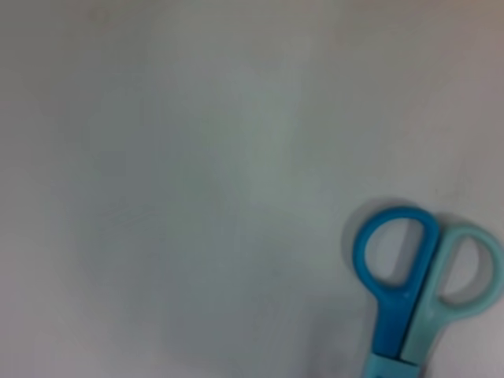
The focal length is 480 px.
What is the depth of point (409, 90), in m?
0.168
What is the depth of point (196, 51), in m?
0.174
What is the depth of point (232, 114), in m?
0.175
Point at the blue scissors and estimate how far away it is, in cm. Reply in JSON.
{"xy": [413, 314], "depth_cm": 17.3}
